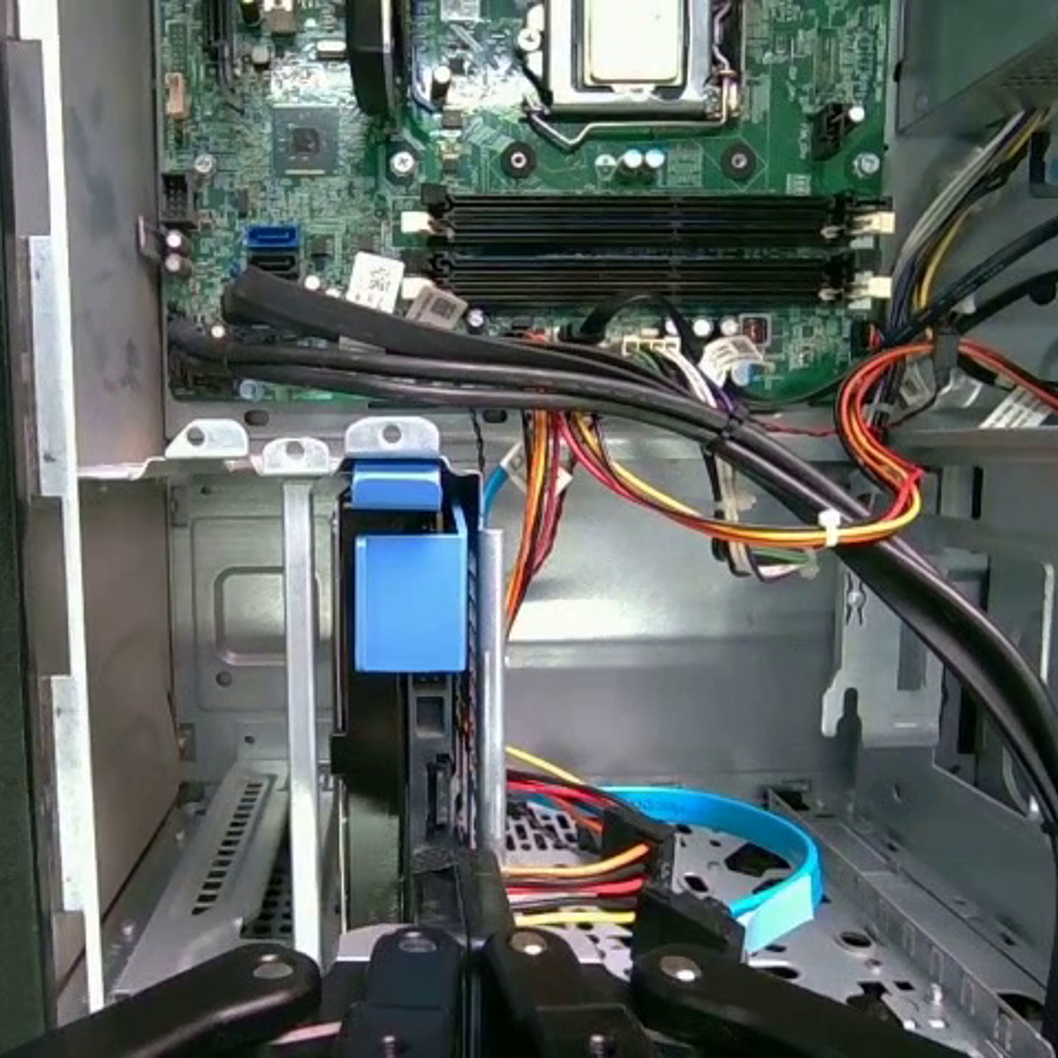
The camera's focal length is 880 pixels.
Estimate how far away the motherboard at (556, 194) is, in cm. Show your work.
Actual size ≈ 23.9 cm
Edge pixels: (162, 190), (881, 198)
Size in pixels = √((881 − 162)² + (198 − 190)²) = 719 px
Distance from the camera = focal length × actual size ÷ size in pixels = 880 × 23.9 ÷ 719 = 29.3 cm
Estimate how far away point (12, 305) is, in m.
0.146
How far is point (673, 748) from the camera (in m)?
0.333
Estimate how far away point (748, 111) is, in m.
0.294
